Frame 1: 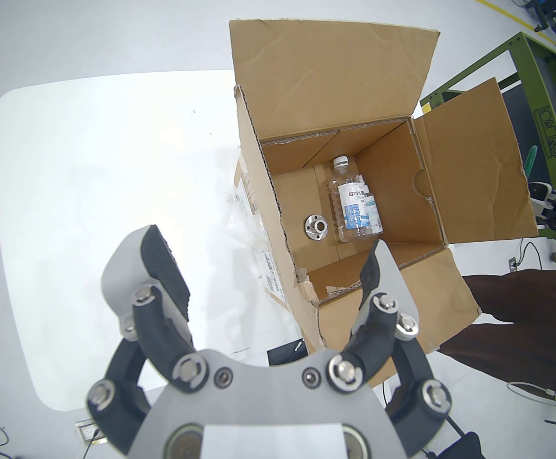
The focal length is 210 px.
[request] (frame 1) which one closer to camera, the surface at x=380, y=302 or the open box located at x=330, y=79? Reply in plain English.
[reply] Of the surface at x=380, y=302 and the open box located at x=330, y=79, the shallower in depth is the surface at x=380, y=302.
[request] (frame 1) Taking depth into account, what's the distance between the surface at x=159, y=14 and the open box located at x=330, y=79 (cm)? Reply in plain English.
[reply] The surface at x=159, y=14 and the open box located at x=330, y=79 sit about 140.9 cm from each other.
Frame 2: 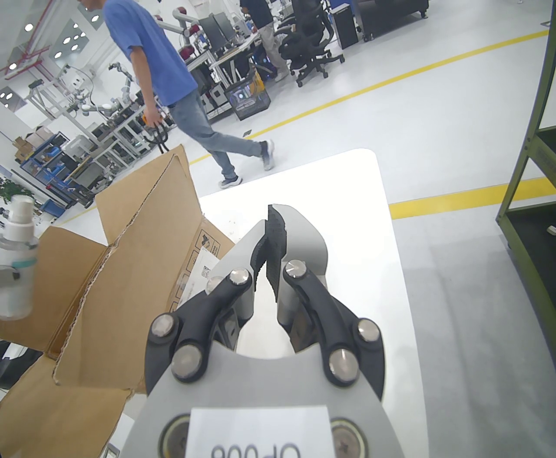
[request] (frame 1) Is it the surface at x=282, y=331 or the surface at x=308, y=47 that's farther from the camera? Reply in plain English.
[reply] Seen from the camera, of the surface at x=282, y=331 and the surface at x=308, y=47 the further one is the surface at x=282, y=331.
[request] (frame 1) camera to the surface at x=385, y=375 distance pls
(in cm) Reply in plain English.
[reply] As far as I can tell, the surface at x=385, y=375 is 25.9 cm from the camera.
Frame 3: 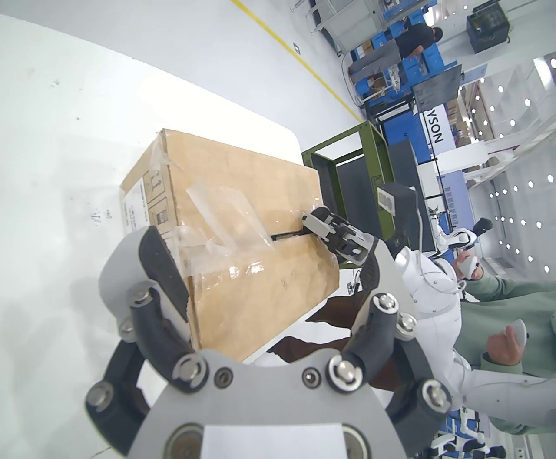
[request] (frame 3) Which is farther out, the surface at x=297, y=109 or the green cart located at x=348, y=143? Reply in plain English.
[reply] Depth comparison of the surface at x=297, y=109 and the green cart located at x=348, y=143: the farther is the green cart located at x=348, y=143.
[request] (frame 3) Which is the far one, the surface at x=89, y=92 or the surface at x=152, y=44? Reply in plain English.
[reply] Of the surface at x=89, y=92 and the surface at x=152, y=44, the more distant from the viewpoint is the surface at x=152, y=44.
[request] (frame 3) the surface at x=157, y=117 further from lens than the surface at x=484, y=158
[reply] no
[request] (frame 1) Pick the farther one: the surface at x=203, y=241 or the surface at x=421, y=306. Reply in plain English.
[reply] Comparing the surface at x=421, y=306 and the surface at x=203, y=241, the more distant object is the surface at x=203, y=241.
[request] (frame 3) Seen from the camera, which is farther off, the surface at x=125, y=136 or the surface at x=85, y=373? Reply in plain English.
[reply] In terms of distance to the camera, between the surface at x=125, y=136 and the surface at x=85, y=373 the larger belongs to the surface at x=125, y=136.
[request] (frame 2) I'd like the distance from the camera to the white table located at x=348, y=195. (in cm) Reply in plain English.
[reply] The camera depth at the white table located at x=348, y=195 is 42.0 cm.
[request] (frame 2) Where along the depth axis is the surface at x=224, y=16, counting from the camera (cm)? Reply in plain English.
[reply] Looking through the camera, the surface at x=224, y=16 is about 250.4 cm away.
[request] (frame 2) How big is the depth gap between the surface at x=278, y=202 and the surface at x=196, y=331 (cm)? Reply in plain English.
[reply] Behind the surface at x=196, y=331, at a greater camera distance, sits the surface at x=278, y=202, by 45.0 cm.
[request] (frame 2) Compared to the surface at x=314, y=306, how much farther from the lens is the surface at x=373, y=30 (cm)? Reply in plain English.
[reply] The depth offset of the surface at x=373, y=30 relative to the surface at x=314, y=306 is 225.5 cm.
